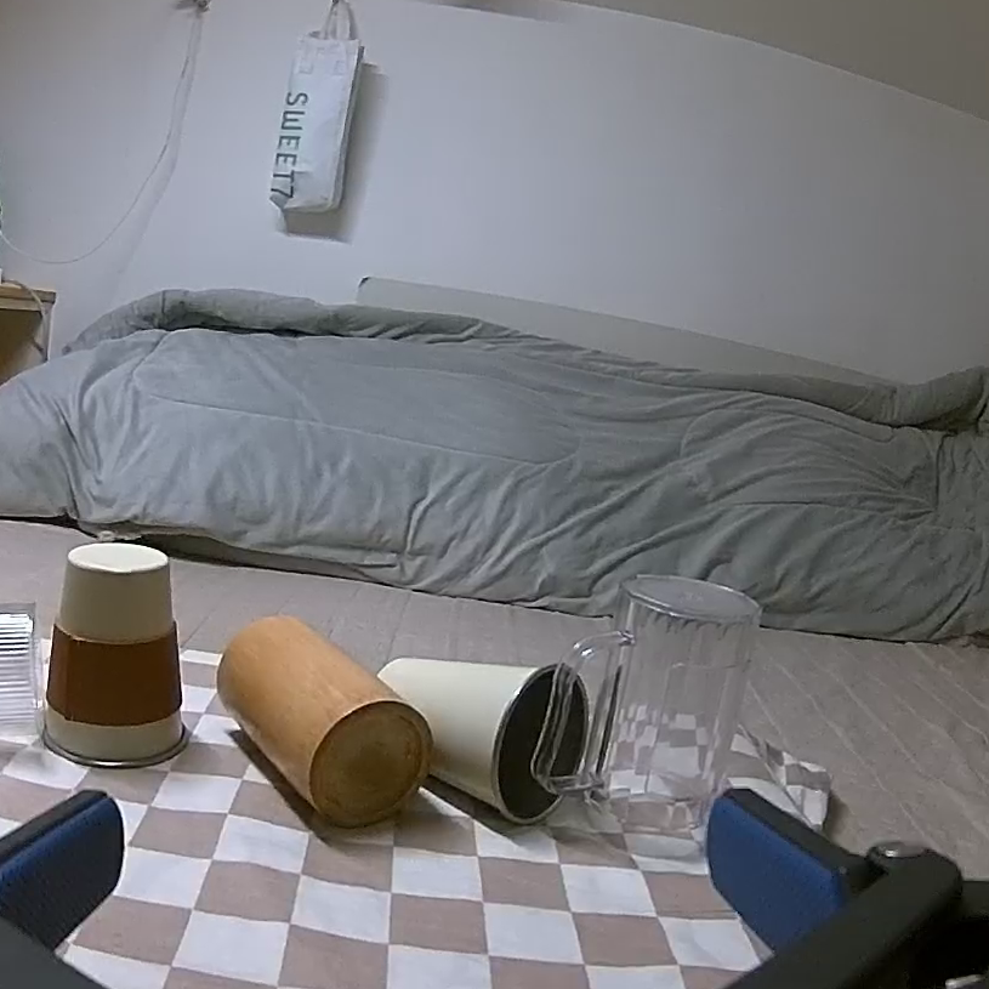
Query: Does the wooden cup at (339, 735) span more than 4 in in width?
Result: nope
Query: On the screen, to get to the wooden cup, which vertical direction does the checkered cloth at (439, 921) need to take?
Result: up
